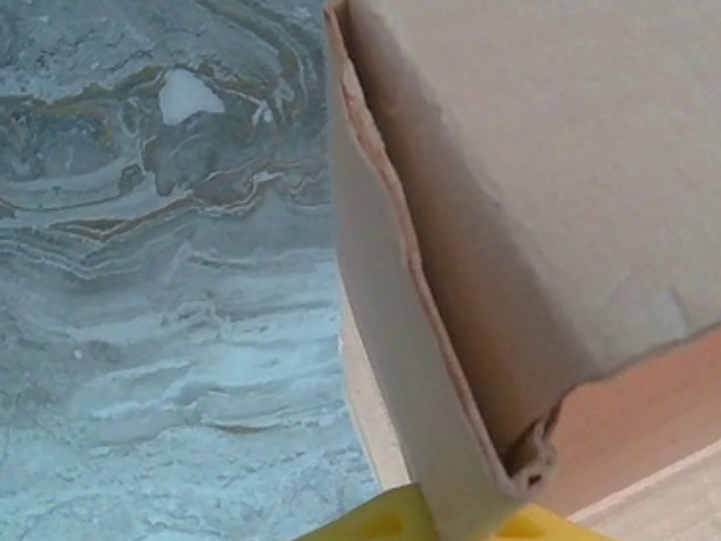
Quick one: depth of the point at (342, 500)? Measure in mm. about 287 millimeters
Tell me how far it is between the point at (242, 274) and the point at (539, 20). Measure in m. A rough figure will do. about 0.22 meters
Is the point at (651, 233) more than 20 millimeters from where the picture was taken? yes
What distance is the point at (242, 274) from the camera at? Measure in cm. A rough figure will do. about 27 centimeters
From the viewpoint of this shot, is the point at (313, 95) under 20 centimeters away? no
